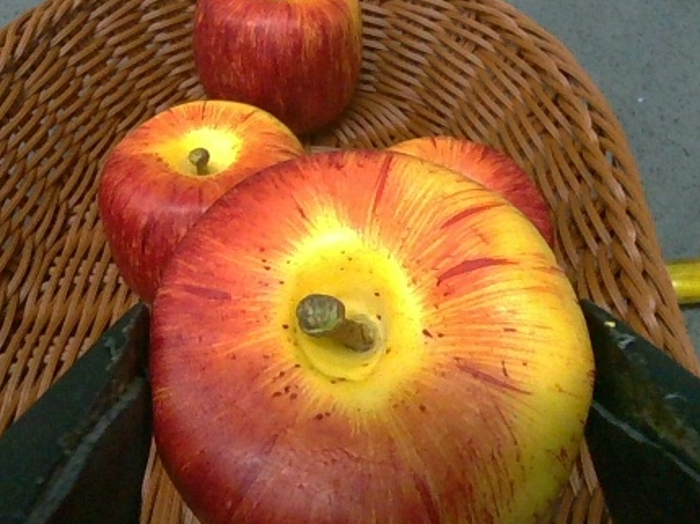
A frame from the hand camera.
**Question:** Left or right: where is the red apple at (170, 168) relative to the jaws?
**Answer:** left

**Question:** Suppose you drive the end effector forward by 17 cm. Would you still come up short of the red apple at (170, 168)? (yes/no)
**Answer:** No.

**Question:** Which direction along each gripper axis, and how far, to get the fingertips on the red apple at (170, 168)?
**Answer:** 4.5 cm to the left / 2.7 cm down / 9.3 cm forward.

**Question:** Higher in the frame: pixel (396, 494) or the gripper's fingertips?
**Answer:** The gripper's fingertips.

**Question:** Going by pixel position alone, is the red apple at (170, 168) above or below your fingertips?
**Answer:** Above.

